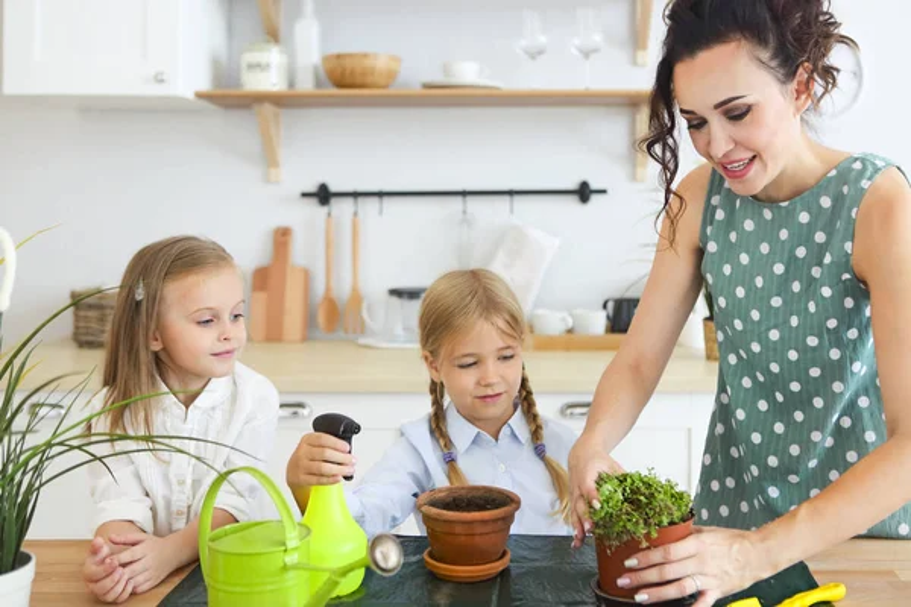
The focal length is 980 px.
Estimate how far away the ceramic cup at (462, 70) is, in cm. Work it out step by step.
Endpoints: (442, 70), (481, 70)
Physical size ~ 11.4 cm
Size in the image = 481 - 442 = 39 px
Distance from the camera = focal length * physical size / size in the image = 980 * 11.4 / 39 = 286.5 cm
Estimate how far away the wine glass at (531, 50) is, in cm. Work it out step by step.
Endpoints: (538, 12), (526, 79)
Physical size ~ 20.3 cm
Size in the image = sqrt((538 - 526)**2 + (79 - 12)**2) = 68 px
Distance from the camera = focal length * physical size / size in the image = 980 * 20.3 / 68 = 292.6 cm
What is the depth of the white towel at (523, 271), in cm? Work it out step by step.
Endpoints: (558, 238), (525, 316)
Physical size ~ 26.9 cm
Size in the image = sqrt((558 - 525)**2 + (316 - 238)**2) = 85 px
Distance from the camera = focal length * physical size / size in the image = 980 * 26.9 / 85 = 310.1 cm
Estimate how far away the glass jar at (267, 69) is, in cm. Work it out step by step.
Endpoints: (265, 41), (265, 91)
Physical size ~ 14.6 cm
Size in the image = 91 - 41 = 50 px
Distance from the camera = focal length * physical size / size in the image = 980 * 14.6 / 50 = 286.2 cm
